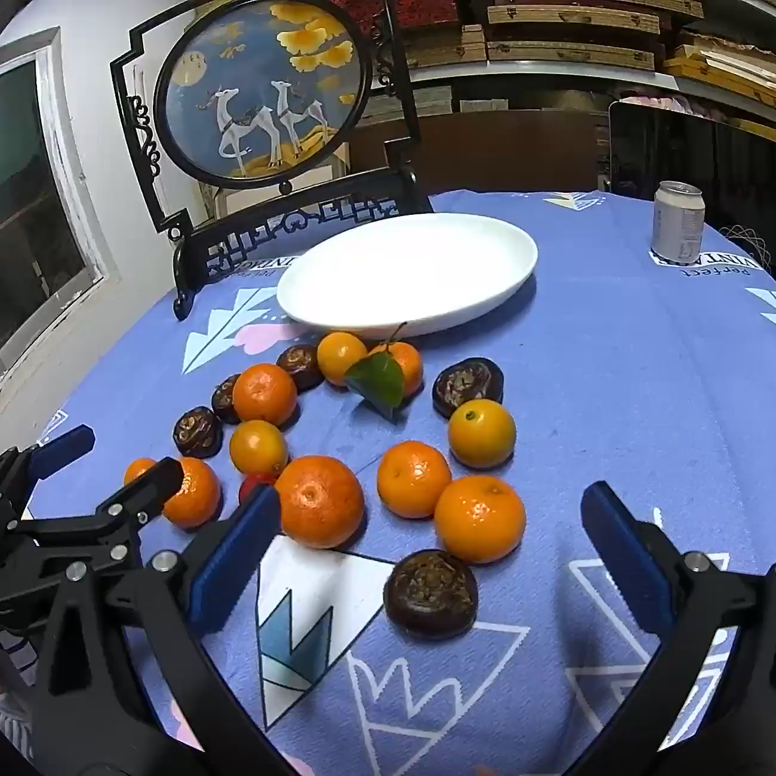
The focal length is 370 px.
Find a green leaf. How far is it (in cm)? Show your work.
Location: (378, 378)
Opposite edges: (358, 361), (403, 401)
Apparent span = √((403 − 358)² + (401 − 361)²) = 60 px
Physical span ≈ 3.5 cm
Depth = focal length × physical span / apparent span = 370 × 3.5 / 60 = 21.6 cm
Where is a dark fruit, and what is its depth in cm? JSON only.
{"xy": [431, 594], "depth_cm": 12.9}
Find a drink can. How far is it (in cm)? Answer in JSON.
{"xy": [676, 222], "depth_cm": 31.2}
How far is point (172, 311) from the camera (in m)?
0.440
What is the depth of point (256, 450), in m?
0.191
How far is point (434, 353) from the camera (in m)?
0.277
